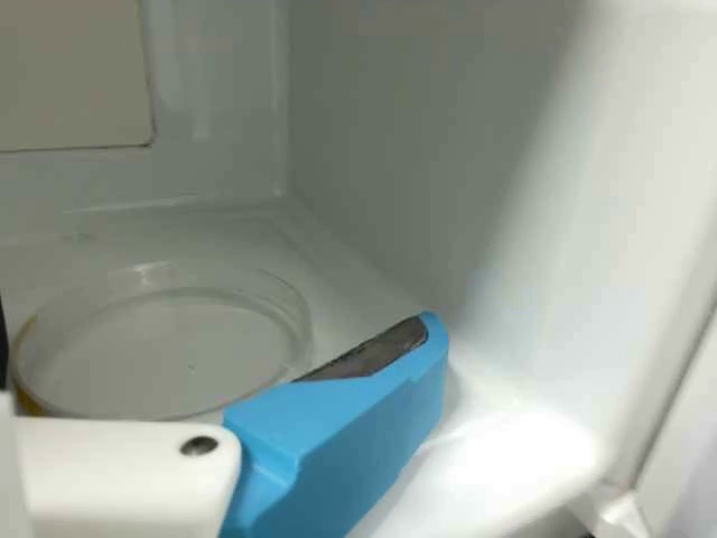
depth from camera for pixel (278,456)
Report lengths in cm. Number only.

6.8

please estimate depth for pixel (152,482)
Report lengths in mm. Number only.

58

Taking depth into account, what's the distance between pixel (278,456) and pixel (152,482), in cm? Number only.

1.6

